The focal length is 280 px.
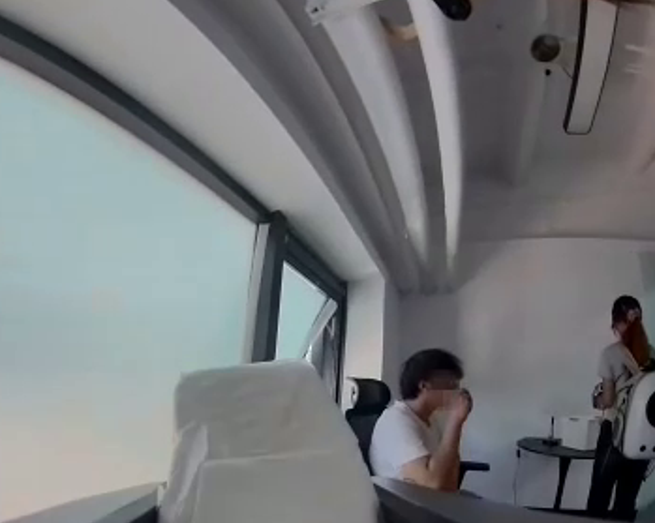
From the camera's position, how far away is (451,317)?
2.49m

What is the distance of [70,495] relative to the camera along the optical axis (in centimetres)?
31.4

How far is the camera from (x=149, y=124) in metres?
0.72

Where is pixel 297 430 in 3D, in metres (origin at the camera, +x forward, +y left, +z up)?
(0.084, 0.009, -0.057)

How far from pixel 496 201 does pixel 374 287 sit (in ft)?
6.12

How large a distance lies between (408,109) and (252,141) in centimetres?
56.1

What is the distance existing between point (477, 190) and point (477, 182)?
9.6cm

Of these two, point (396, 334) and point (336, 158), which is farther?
point (396, 334)

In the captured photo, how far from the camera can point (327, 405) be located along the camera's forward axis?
95mm

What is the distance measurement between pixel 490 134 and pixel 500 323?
1.66 metres

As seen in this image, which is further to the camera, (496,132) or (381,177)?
(496,132)

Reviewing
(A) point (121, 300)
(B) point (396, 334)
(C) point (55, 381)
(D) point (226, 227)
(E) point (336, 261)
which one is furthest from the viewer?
(B) point (396, 334)

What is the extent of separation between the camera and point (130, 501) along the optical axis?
0.06m

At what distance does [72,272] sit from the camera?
49.4cm

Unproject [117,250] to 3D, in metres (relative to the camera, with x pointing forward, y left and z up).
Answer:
(0.622, 0.531, 0.059)

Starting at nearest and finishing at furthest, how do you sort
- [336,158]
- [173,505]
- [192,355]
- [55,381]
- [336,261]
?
[173,505]
[55,381]
[192,355]
[336,158]
[336,261]

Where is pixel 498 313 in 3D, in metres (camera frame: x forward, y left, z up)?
(2.369, -1.505, -0.383)

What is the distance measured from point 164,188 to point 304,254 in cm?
78.6

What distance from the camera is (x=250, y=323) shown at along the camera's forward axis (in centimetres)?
104.9

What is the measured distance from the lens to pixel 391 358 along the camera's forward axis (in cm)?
192.2

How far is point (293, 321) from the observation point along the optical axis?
160.1 centimetres

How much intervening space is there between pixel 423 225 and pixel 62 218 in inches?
64.54

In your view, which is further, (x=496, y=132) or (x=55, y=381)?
(x=496, y=132)
